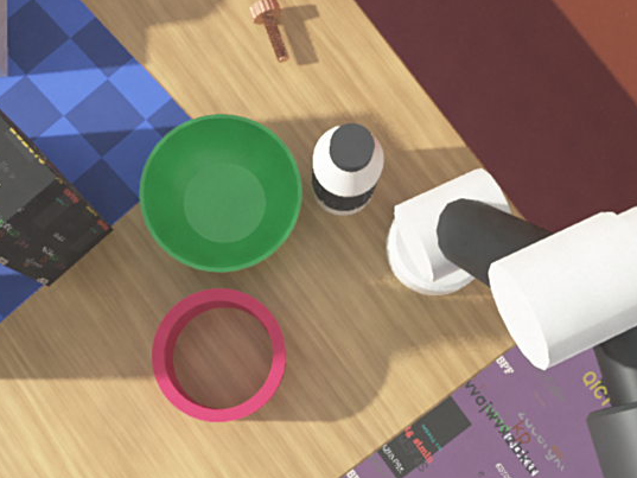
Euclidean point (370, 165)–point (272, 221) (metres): 0.11
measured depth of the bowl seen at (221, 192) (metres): 0.69
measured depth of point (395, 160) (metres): 0.70
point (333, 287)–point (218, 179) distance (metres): 0.12
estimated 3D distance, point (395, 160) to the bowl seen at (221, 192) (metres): 0.14
